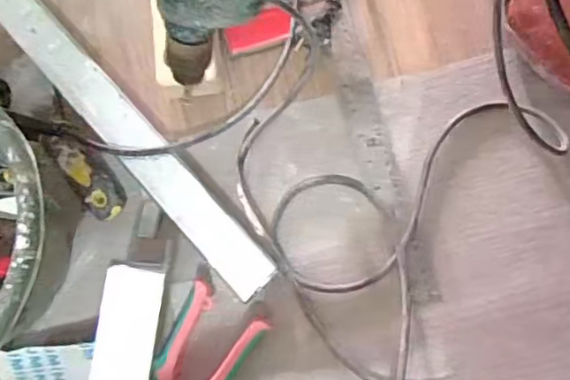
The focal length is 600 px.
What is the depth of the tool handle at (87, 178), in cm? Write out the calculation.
Endpoints: (56, 136), (112, 219)
Actual size: about 9.1 cm
Size in pixels = sqrt((112 - 56)^2 + (219 - 136)^2) = 100 px
Depth = focal length * actual size / size in pixels = 600 * 9.1 / 100 = 54.6 cm
